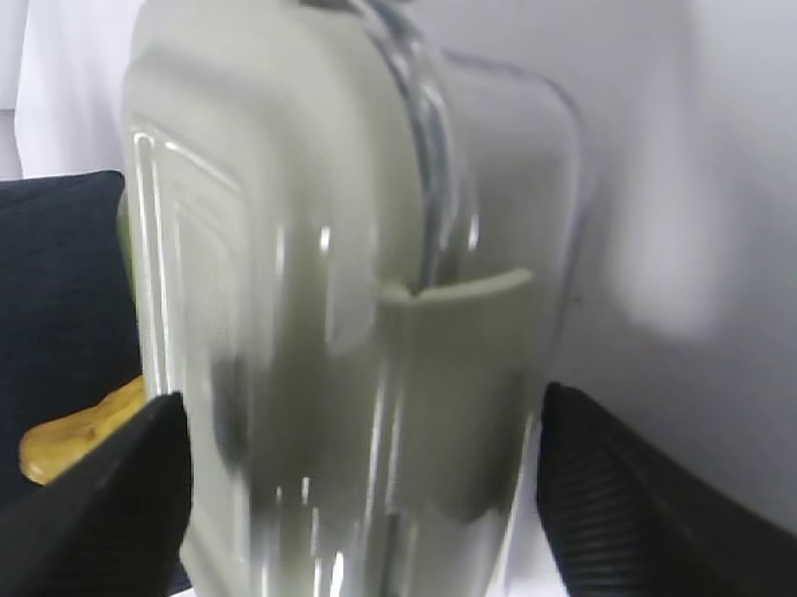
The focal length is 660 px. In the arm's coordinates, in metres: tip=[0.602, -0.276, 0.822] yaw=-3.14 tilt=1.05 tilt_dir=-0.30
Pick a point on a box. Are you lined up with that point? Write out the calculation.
Box: pixel (339, 336)
Spot straight below the gripper: (362, 436)
Error right in the picture: about 0.023 m, ignoring height (the point only appears left of the landing spot because of the viewpoint)
Error up in the picture: about 0.026 m
Picture right, in the arm's axes = (cos(yaw), sin(yaw)) = (cos(-3.14), sin(-3.14)) = (-1.000, -0.002)
Picture up, in the arm's axes = (-sin(yaw), cos(yaw)) = (0.002, -1.000)
Move = error right * picture right + error up * picture up = 0.023 * (-1.000, -0.002) + 0.026 * (0.002, -1.000) = (-0.023, -0.026) m
New position = tip + move = (0.602, -0.276) + (-0.023, -0.026) = (0.579, -0.302) m
Length of the move = sqrt((-0.023)^2 + (-0.026)^2) = 0.035 m
Lined up (within 0.02 m)? 0.035 >= 0.02, so no
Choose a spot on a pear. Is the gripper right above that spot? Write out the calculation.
Pear: pixel (76, 430)
Spot straight below the gripper: (362, 436)
Error right in the picture: about -0.204 m
Error up in the picture: about -0.060 m
Picture right, in the arm's axes = (cos(yaw), sin(yaw)) = (cos(-3.14), sin(-3.14)) = (-1.000, -0.002)
Picture up, in the arm's axes = (-sin(yaw), cos(yaw)) = (0.002, -1.000)
Move = error right * picture right + error up * picture up = -0.204 * (-1.000, -0.002) + (-0.060) * (0.002, -1.000) = (0.204, 0.060) m
New position = tip + move = (0.602, -0.276) + (0.204, 0.060) = (0.806, -0.216) m
Length of the move = sqrt(0.204^2 + 0.060^2) = 0.213 m
Lined up (within 0.02 m)? 0.213 >= 0.02, so no
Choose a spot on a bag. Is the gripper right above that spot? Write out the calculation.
Bag: pixel (30, 311)
Spot straight below the gripper: (362, 436)
Error right in the picture: about -0.260 m
Error up in the picture: about -0.016 m, ignoring height (the point only appears above the landing spot because of the viewpoint)
Picture right, in the arm's axes = (cos(yaw), sin(yaw)) = (cos(-3.14), sin(-3.14)) = (-1.000, -0.002)
Picture up, in the arm's axes = (-sin(yaw), cos(yaw)) = (0.002, -1.000)
Move = error right * picture right + error up * picture up = -0.260 * (-1.000, -0.002) + (-0.016) * (0.002, -1.000) = (0.260, 0.017) m
New position = tip + move = (0.602, -0.276) + (0.260, 0.017) = (0.862, -0.259) m
Length of the move = sqrt(0.260^2 + 0.017^2) = 0.261 m
Lined up (within 0.02 m)? 0.261 >= 0.02, so no
